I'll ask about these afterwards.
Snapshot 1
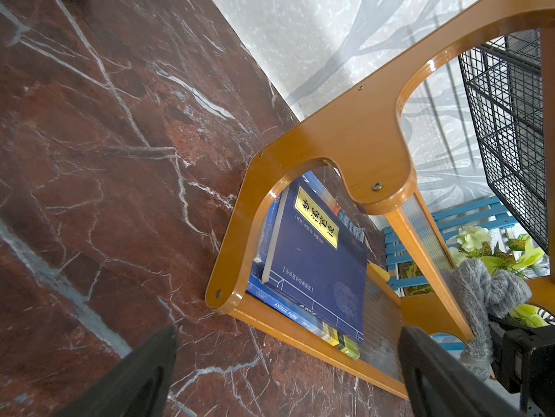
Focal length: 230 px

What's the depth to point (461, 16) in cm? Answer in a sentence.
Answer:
The depth at point (461, 16) is 17.4cm.
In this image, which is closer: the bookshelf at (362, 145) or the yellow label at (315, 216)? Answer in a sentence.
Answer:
In the comparison between the bookshelf at (362, 145) and the yellow label at (315, 216), the closer to the camera is the bookshelf.
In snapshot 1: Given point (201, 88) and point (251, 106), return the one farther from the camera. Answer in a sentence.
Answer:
From the camera's viewpoint, the farther of point (201, 88) and point (251, 106) is point (251, 106).
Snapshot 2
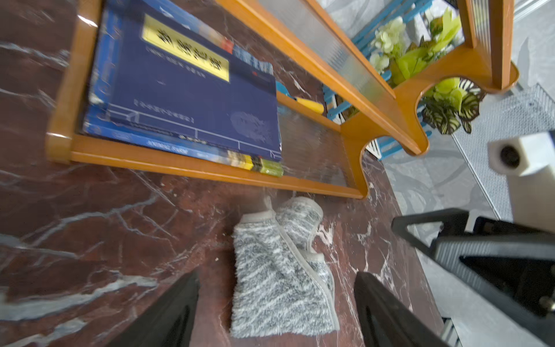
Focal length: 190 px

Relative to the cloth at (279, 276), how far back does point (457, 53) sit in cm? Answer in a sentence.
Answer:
Relative to the cloth at (279, 276), point (457, 53) is further back by 14.0cm.
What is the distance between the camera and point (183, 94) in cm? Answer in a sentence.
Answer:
The distance between the lens and point (183, 94) is 19.8cm.
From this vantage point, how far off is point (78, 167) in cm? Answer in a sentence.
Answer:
The range from the camera to point (78, 167) is 16.1cm.
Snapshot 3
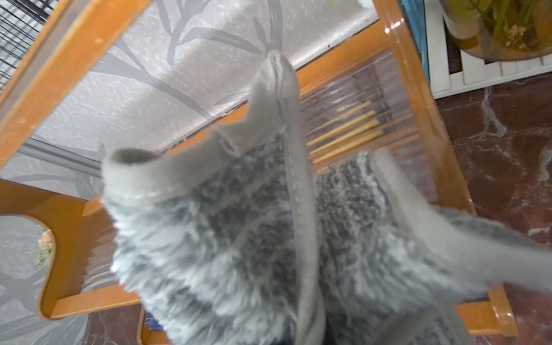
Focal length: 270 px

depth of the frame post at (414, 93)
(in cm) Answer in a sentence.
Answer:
The range from the camera to the frame post at (414, 93) is 13.3cm.
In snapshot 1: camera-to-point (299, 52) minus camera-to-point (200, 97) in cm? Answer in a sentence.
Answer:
Depth-wise, point (299, 52) exceeds point (200, 97) by 14.9cm.
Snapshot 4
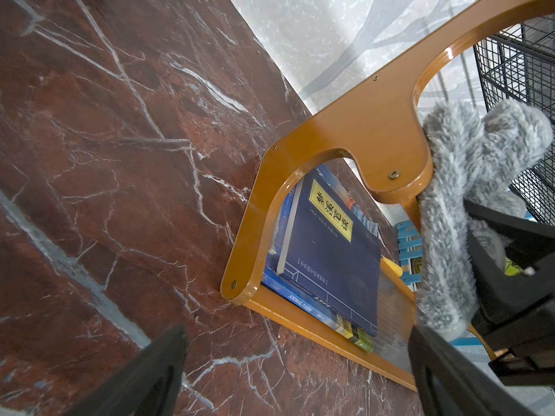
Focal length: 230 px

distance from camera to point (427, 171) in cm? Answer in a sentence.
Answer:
As far as I can tell, point (427, 171) is 12.4cm from the camera.
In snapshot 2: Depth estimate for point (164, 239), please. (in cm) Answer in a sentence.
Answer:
The distance between the camera and point (164, 239) comes out to 18.2cm.
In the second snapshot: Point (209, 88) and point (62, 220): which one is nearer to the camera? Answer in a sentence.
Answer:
Between point (209, 88) and point (62, 220), the one that comes first in depth is point (62, 220).
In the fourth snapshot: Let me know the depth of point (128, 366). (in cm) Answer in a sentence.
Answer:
As far as I can tell, point (128, 366) is 7.7cm from the camera.
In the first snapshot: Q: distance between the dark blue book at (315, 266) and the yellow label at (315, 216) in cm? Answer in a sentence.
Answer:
A straight line from the dark blue book at (315, 266) to the yellow label at (315, 216) would be 5.8cm long.
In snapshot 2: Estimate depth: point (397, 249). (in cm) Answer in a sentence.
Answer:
The depth of point (397, 249) is 52.4cm.
